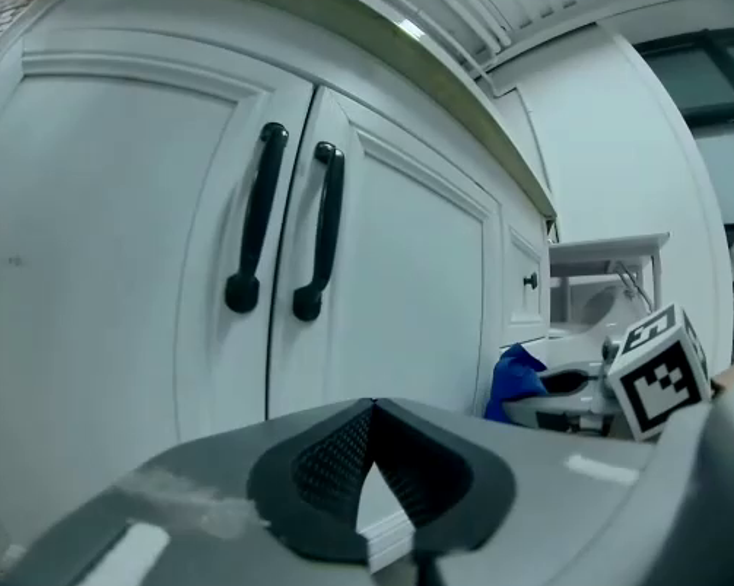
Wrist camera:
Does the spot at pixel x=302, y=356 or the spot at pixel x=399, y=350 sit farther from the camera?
the spot at pixel x=399, y=350
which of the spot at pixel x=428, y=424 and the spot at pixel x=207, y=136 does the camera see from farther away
the spot at pixel x=207, y=136
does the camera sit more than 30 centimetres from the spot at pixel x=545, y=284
yes
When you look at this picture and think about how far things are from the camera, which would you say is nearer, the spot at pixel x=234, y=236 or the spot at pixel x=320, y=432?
the spot at pixel x=320, y=432
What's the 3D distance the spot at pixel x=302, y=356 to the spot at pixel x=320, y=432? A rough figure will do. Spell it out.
six centimetres
